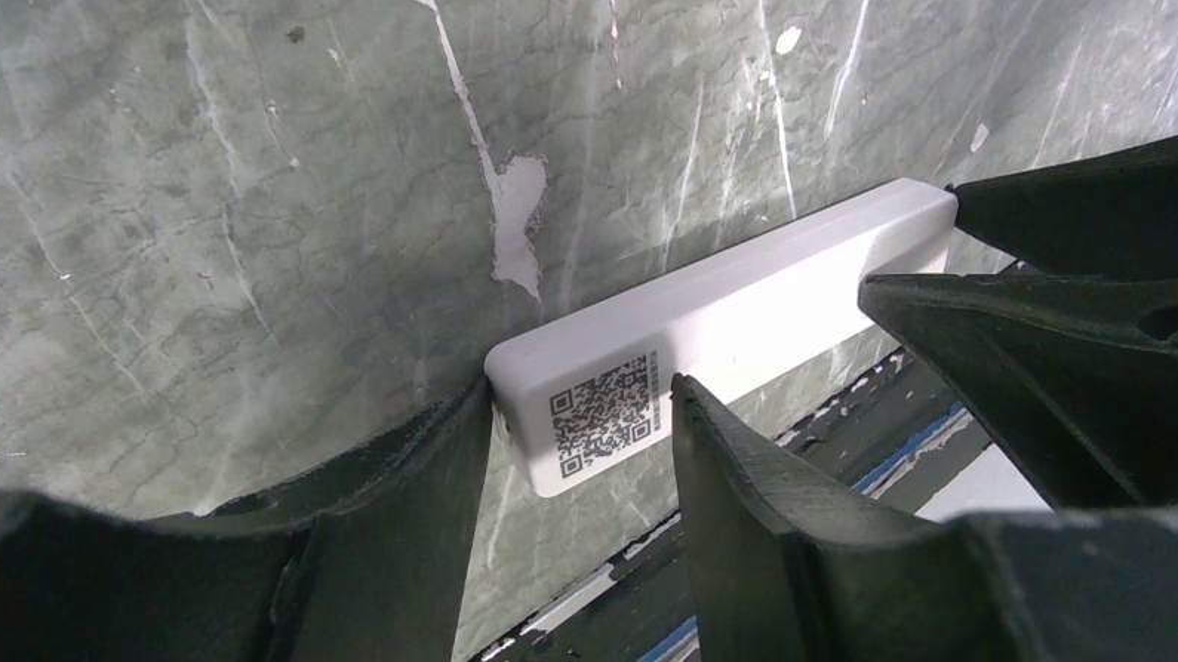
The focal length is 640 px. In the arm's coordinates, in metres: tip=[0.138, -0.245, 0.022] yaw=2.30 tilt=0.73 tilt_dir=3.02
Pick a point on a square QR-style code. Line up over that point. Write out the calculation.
Square QR-style code: at (605, 413)
Spot straight below the gripper: (579, 385)
Error right in the image ≈ 0.003 m
Error up in the image ≈ -0.005 m
Image right, in the arm's axes = (cos(yaw), sin(yaw)) = (cos(2.30), sin(2.30)) = (-0.666, 0.746)
Image up, in the arm's axes = (-sin(yaw), cos(yaw)) = (-0.746, -0.666)
Move = error right * image right + error up * image up = 0.003 * (-0.666, 0.746) + (-0.005) * (-0.746, -0.666) = (0.002, 0.006) m
New position = tip + move = (0.138, -0.245) + (0.002, 0.006) = (0.140, -0.239) m
Length of the move = sqrt(0.002^2 + 0.006^2) = 0.006 m
Lined up before moving (within 0.02 m)? 0.006 < 0.02, so yes
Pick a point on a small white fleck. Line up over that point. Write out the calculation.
Small white fleck: at (789, 39)
Spot straight below the gripper: (579, 385)
Error right in the image ≈ 0.067 m
Error up in the image ≈ 0.074 m
Image right, in the arm's axes = (cos(yaw), sin(yaw)) = (cos(2.30), sin(2.30)) = (-0.666, 0.746)
Image up, in the arm's axes = (-sin(yaw), cos(yaw)) = (-0.746, -0.666)
Move = error right * image right + error up * image up = 0.067 * (-0.666, 0.746) + 0.074 * (-0.746, -0.666) = (-0.100, 0.001) m
New position = tip + move = (0.138, -0.245) + (-0.100, 0.001) = (0.038, -0.244) m
Length of the move = sqrt((-0.100)^2 + 0.001^2) = 0.100 m
Lined up before moving (within 0.02 m)? 0.100 >= 0.02, so no
